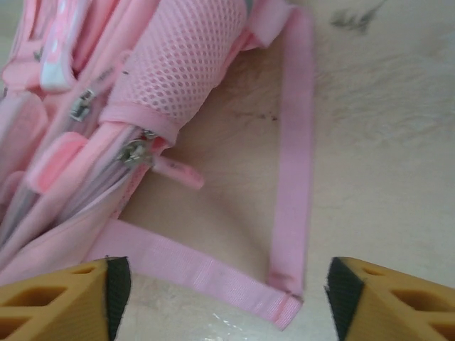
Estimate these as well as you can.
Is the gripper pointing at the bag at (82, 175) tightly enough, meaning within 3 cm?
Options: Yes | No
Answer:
No
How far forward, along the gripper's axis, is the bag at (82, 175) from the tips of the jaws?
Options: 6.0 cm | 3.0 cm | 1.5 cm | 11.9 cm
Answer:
6.0 cm
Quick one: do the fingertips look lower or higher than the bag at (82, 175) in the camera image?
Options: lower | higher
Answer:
lower
